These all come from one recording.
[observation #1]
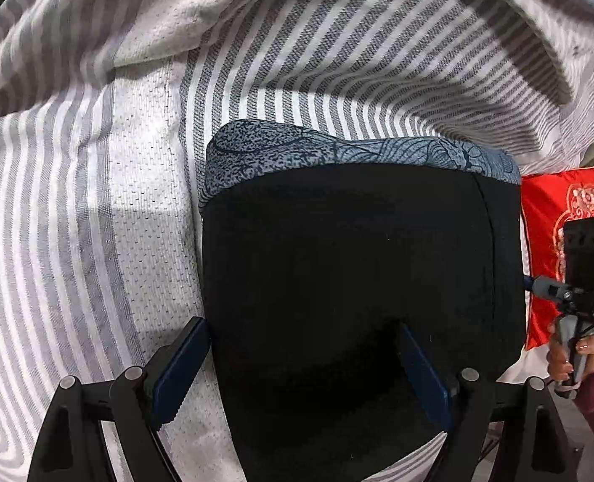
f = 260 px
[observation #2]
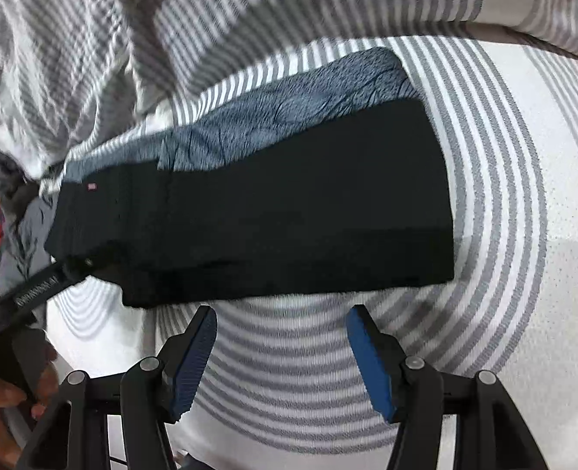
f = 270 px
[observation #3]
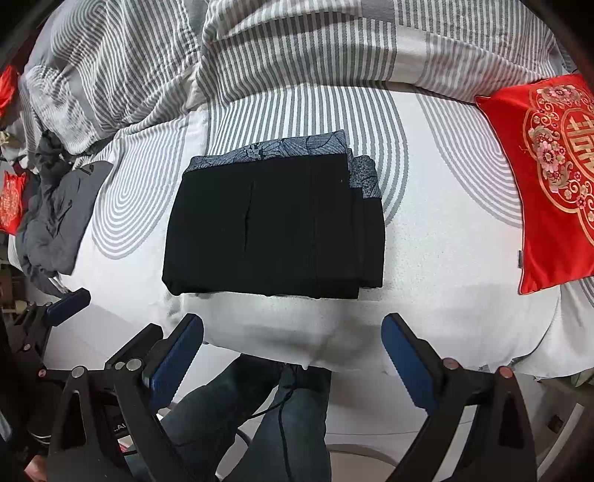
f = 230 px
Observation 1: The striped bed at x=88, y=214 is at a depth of four inches.
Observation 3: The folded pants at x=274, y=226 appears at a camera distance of ten inches.
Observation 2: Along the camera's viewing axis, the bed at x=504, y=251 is five inches out.
